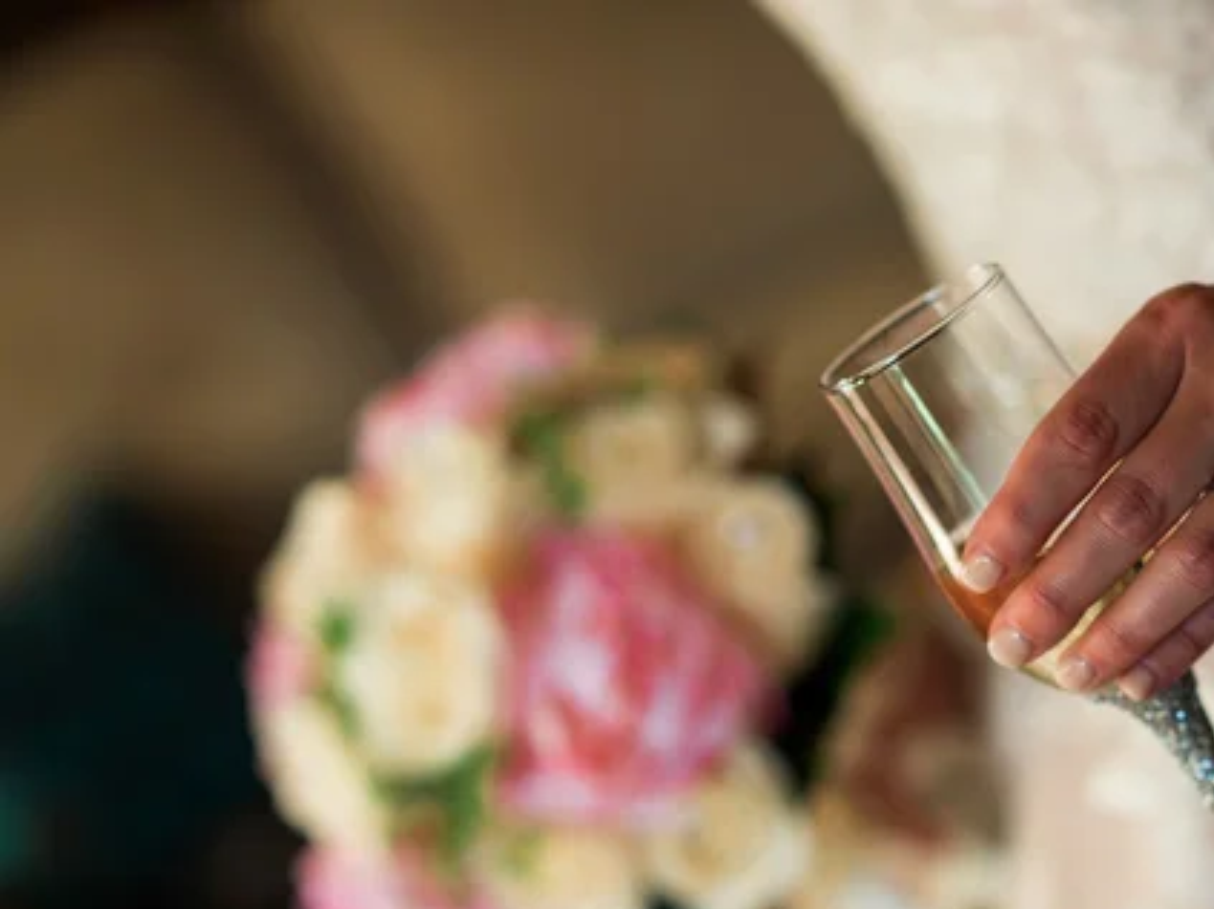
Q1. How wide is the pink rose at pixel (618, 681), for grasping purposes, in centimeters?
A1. My estimate is 8.9 centimeters.

